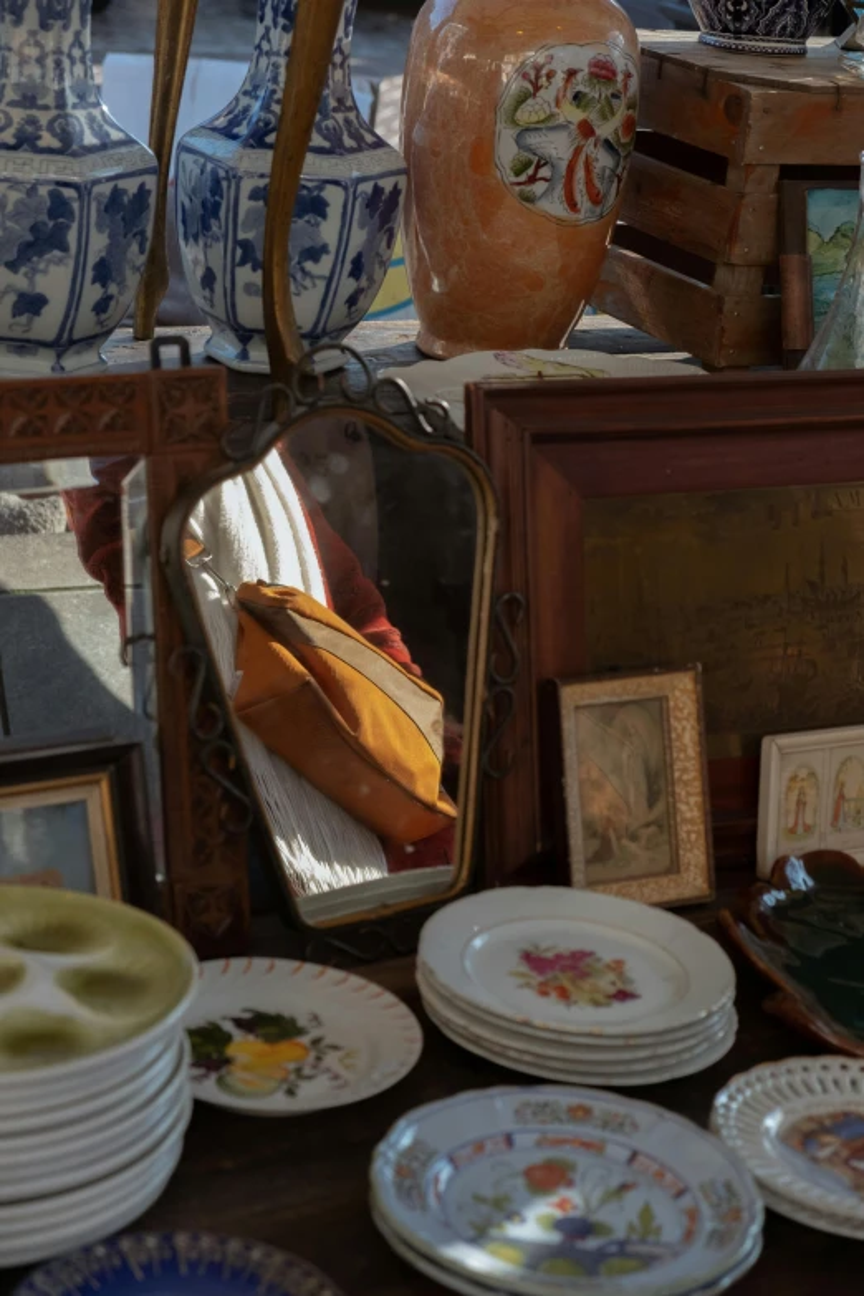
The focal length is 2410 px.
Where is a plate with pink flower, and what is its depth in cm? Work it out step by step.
Position in the image: (575, 964)
Edges: (422, 940), (734, 987)
Size in the image = √((734 - 422)² + (987 - 940)²) = 316 px
Real size ≈ 22.0 cm
Depth = focal length × real size / size in the image = 2410 × 22.0 / 316 = 167.8 cm
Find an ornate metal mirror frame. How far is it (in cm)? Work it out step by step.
Position in the image: (409, 437)
Edges: (330, 348), (369, 954)
Size in the image = √((369 - 330)² + (954 - 348)²) = 607 px
Real size ≈ 43.5 cm
Depth = focal length × real size / size in the image = 2410 × 43.5 / 607 = 172.7 cm
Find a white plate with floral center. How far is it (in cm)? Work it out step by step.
Position in the image: (586, 1066)
Edges: (437, 1027), (719, 1060)
Size in the image = √((719 - 437)² + (1060 - 1027)²) = 284 px
Real size ≈ 18.8 cm
Depth = focal length × real size / size in the image = 2410 × 18.8 / 284 = 159.5 cm
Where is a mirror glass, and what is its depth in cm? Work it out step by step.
Position in the image: (386, 603)
Edges: (331, 414), (371, 906)
Size in the image = √((371 - 331)² + (906 - 414)²) = 494 px
Real size ≈ 35.6 cm
Depth = focal length × real size / size in the image = 2410 × 35.6 / 494 = 173.7 cm
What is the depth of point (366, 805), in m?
1.75
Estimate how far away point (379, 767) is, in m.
1.75
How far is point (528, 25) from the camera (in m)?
1.99
